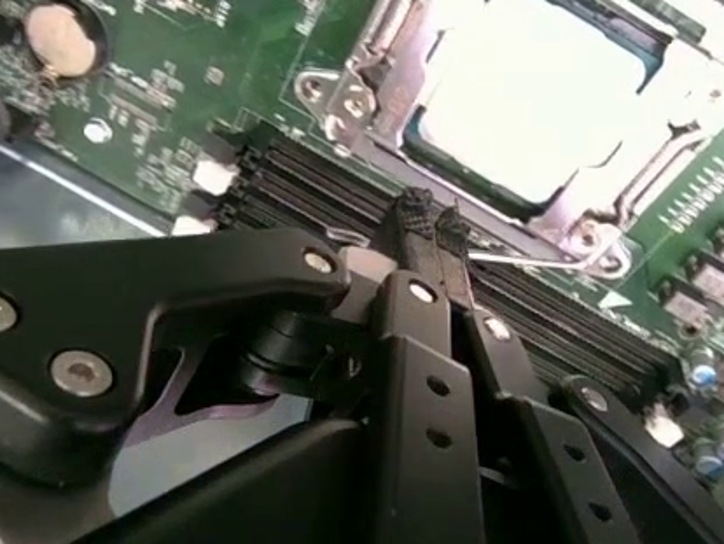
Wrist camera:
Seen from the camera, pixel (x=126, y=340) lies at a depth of 7.8 centimeters.
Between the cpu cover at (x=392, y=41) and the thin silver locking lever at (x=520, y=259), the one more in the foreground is the cpu cover.
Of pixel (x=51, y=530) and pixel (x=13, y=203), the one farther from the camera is pixel (x=13, y=203).
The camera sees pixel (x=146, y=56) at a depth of 19.1 centimeters.
